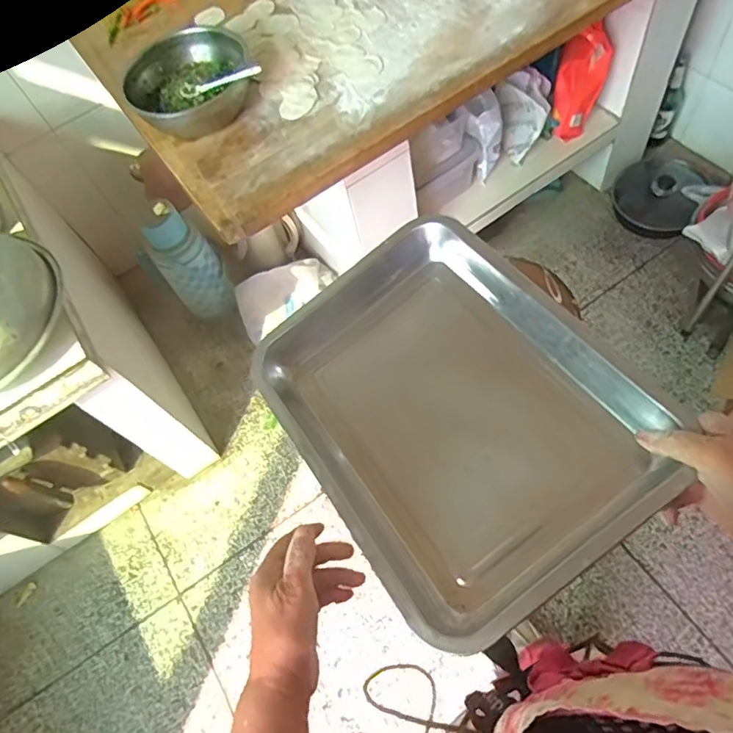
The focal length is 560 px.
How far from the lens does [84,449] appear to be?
1293mm

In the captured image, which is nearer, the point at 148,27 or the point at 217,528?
the point at 148,27

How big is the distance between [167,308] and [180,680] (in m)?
1.151

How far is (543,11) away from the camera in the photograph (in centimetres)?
101.2

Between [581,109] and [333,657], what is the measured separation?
1.523 metres

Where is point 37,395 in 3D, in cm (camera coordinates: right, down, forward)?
(-55.9, 4.9, 94.3)

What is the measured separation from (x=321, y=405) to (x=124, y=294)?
5.202 feet

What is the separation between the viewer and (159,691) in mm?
1318

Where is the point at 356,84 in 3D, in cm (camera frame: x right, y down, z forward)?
(-1.8, -50.5, 99.4)

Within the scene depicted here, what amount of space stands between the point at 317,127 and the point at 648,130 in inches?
51.70

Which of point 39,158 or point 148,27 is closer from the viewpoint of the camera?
point 148,27

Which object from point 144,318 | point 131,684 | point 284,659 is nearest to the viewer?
point 284,659

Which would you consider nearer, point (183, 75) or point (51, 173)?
point (183, 75)

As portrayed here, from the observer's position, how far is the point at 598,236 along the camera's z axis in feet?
5.612

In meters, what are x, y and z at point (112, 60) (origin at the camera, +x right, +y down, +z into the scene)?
(-0.532, -0.640, 1.161)

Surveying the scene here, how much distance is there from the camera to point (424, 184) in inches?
50.24

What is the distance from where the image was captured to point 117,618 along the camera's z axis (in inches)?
54.82

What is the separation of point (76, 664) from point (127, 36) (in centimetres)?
144.8

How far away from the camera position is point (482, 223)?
5.013ft

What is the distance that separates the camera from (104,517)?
1.496 meters

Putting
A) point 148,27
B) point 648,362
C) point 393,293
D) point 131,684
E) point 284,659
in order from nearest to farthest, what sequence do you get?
point 284,659 → point 393,293 → point 148,27 → point 131,684 → point 648,362

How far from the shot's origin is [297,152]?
917mm

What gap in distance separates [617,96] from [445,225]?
1284mm
